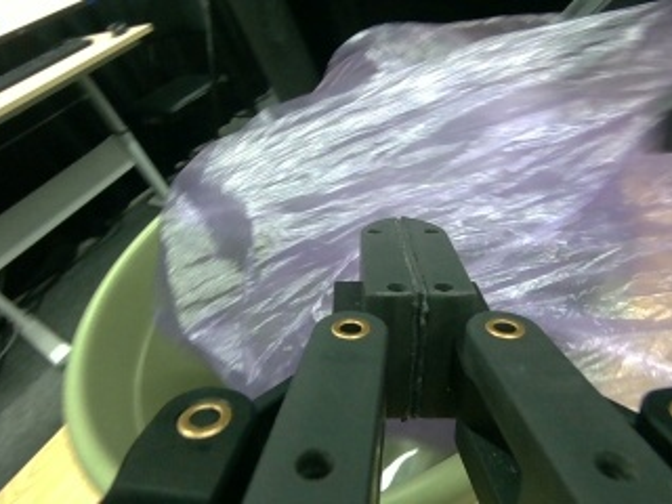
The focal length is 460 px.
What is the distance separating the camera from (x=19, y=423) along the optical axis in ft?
4.72

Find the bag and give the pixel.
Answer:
(505, 179)

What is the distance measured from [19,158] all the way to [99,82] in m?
0.45

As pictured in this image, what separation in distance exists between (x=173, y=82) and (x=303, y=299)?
210.9cm

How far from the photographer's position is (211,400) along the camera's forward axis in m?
0.06

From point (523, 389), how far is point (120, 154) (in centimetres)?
220.1

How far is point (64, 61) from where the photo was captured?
151.2 centimetres

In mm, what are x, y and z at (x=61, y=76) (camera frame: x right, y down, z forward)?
(-799, -513, 1374)

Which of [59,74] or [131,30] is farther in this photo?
[131,30]

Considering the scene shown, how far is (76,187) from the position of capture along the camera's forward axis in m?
1.88

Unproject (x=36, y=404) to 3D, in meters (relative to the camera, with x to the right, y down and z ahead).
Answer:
(-0.935, 0.478, 1.476)

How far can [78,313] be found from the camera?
1759 mm

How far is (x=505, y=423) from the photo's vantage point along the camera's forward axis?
6.0cm

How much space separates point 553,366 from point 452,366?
0.95 inches

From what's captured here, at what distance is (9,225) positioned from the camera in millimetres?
1714

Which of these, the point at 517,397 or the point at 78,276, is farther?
the point at 78,276

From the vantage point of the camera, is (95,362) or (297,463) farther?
(95,362)

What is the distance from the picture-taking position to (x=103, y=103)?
72.99 inches
